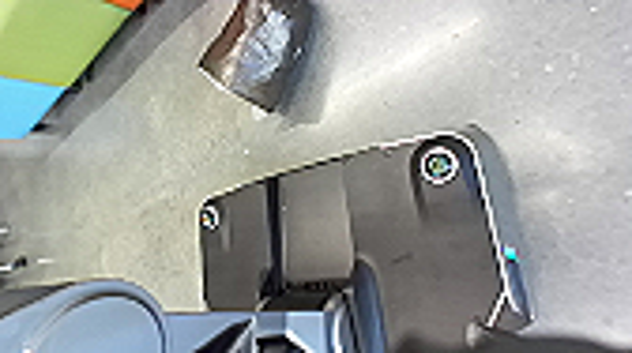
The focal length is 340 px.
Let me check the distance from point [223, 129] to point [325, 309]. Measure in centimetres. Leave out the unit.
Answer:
82.3
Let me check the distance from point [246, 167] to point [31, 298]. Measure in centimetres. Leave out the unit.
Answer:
86.5
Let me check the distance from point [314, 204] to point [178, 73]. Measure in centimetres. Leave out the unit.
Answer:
91.8
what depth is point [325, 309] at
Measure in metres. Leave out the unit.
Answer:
0.533
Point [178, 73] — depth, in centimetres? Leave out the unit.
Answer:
131.3
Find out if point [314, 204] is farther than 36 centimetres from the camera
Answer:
Yep.
